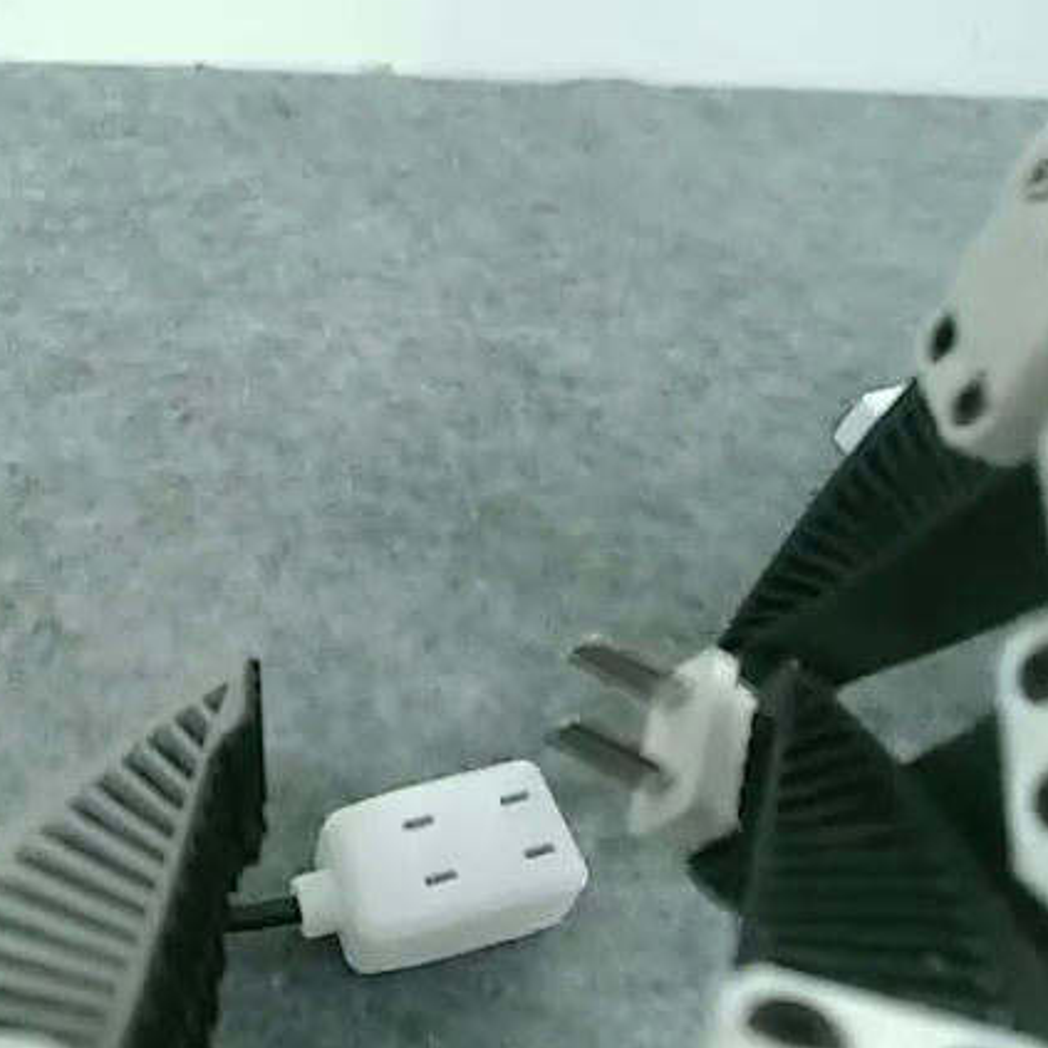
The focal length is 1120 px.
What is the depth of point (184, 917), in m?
0.092
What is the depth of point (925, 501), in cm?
13.2
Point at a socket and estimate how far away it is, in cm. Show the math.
Location: (444, 863)
Opposite edges: (297, 909), (571, 832)
Apparent size = √((571 − 297)² + (909 − 832)²) = 285 px
Real size ≈ 5.6 cm
Depth = focal length × real size / apparent size = 1120 × 5.6 / 285 = 22.0 cm
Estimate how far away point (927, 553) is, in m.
0.128
